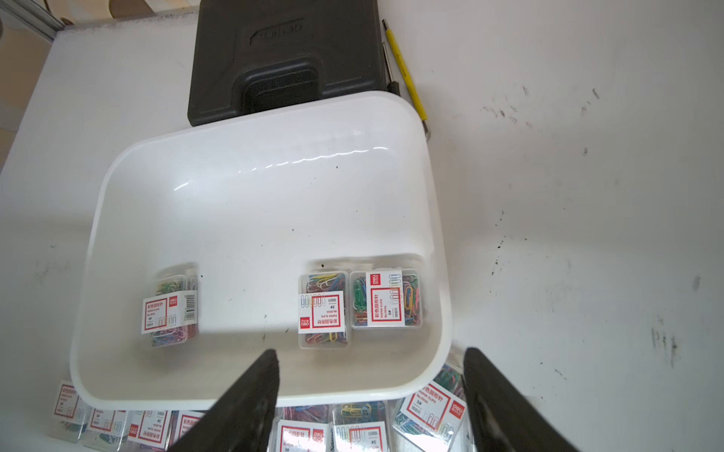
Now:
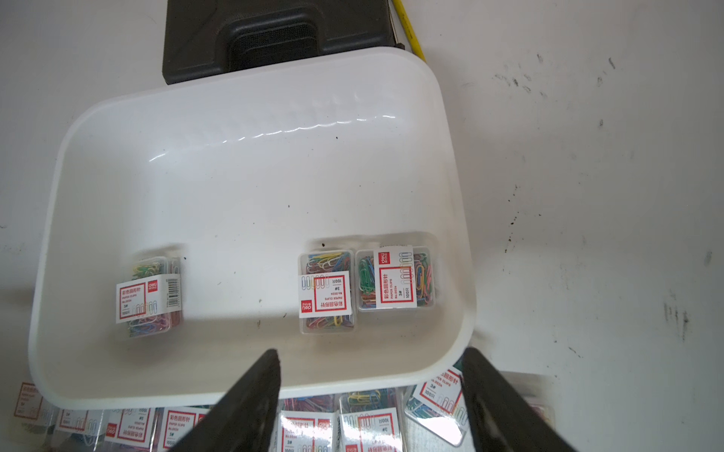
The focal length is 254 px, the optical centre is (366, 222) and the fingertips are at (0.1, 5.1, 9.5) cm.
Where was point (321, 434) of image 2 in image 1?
[315, 443]
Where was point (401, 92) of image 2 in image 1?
[392, 128]
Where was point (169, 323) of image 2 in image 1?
[186, 335]
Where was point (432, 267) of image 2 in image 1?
[420, 289]
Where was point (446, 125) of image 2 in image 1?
[428, 161]
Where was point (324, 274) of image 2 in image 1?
[321, 293]
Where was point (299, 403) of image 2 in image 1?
[297, 414]
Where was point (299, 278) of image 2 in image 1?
[299, 296]
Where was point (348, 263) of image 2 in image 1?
[343, 284]
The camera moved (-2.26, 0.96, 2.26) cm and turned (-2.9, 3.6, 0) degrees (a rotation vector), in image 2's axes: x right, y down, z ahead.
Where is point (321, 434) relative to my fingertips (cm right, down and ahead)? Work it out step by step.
Match in image 1: (315, 443)
Lens distortion: small
Without the rotation = (315, 443) rotated by (2.9, -3.6, 0) degrees = (301, 424)
Disparity in x = 301 - 321 = -20 px
Pixels from centre = 301 - 366 = -65 px
Depth = (focal length * move right - pixels from centre * move ahead) / disparity = (254 * (-2.26) - (-65) * 2.26) / (-20) = (-574.04 - (-146.9)) / (-20) = -427.14 / (-20) = 21.4 cm
Right of the camera ≈ -3.8 cm
Down from the camera ≈ 16.8 cm
Offset = (right, down, depth) - fingertips = (-3.8, 16.8, 21.4) - (0.1, 5.1, 9.5) = (-3.9, 11.7, 11.9) cm
Between the fingers? no
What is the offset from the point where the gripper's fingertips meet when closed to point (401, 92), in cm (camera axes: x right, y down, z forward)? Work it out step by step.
Match in image 1: (392, 128)
Lens distortion: small
Without the rotation = (392, 128) rotated by (2.9, -3.6, 0) degrees = (376, 114)
Disparity in x = 376 - 401 = -25 px
Pixels from centre = 376 - 366 = 10 px
Depth = (focal length * move right - pixels from centre * move ahead) / disparity = (254 * (-2.26) - 10 * 2.26) / (-25) = (-574.04 - 22.6) / (-25) = -596.64 / (-25) = 23.9 cm
Right of the camera ≈ 3.2 cm
Down from the camera ≈ -11.4 cm
Offset = (right, down, depth) - fingertips = (3.2, -11.4, 23.9) - (0.1, 5.1, 9.5) = (3.1, -16.5, 14.4) cm
Between the fingers? no
